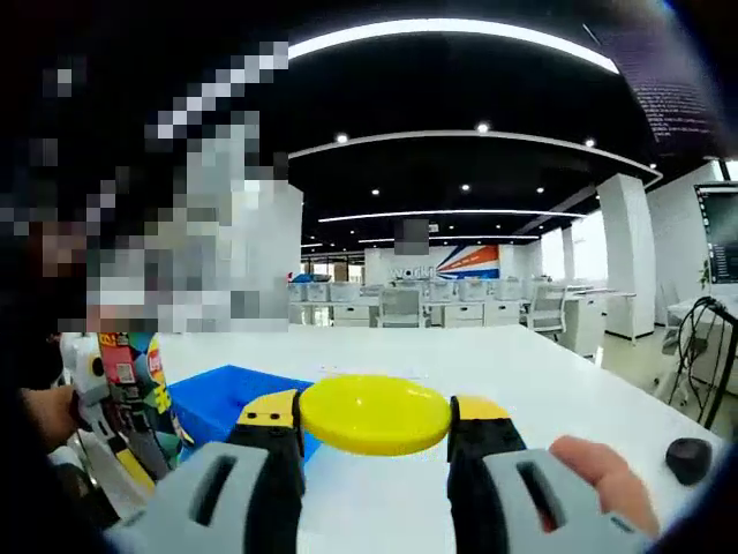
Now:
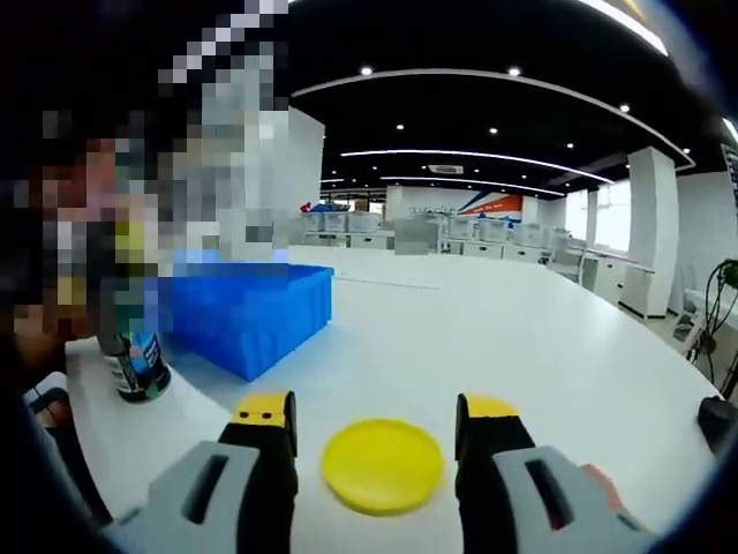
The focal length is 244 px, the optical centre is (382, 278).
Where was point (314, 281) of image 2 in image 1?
hidden
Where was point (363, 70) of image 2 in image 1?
[339, 138]
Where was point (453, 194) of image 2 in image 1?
[431, 252]
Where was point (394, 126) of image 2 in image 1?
[370, 190]
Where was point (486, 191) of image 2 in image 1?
[462, 245]
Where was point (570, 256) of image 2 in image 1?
[550, 302]
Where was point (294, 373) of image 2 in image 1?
[319, 478]
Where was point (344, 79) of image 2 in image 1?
[320, 146]
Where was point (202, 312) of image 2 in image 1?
hidden
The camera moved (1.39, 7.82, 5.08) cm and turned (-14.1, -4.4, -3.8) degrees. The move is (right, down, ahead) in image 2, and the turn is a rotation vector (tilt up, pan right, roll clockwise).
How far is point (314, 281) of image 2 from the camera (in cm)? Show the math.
In image 1: hidden, so can't triangulate
Depth by eye ~ 25.9 cm
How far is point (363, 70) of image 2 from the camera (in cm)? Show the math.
In image 1: (339, 138)
Lens distortion: too large to triangulate
Depth by eye ~ 199.2 cm
